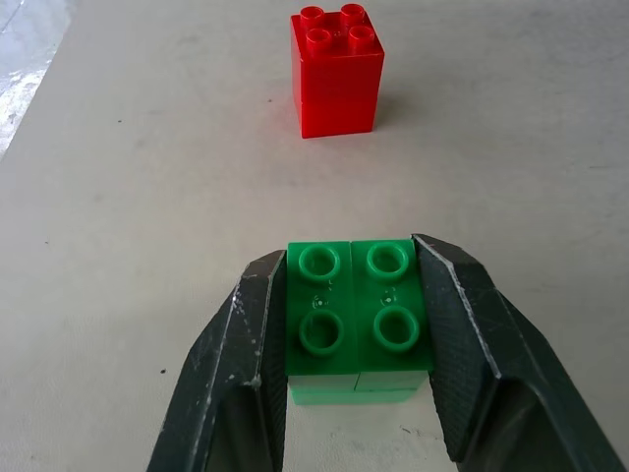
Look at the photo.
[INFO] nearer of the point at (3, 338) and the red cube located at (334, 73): point at (3, 338)
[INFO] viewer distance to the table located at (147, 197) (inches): 6
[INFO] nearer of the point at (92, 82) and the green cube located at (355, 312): green cube located at (355, 312)
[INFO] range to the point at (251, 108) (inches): 7
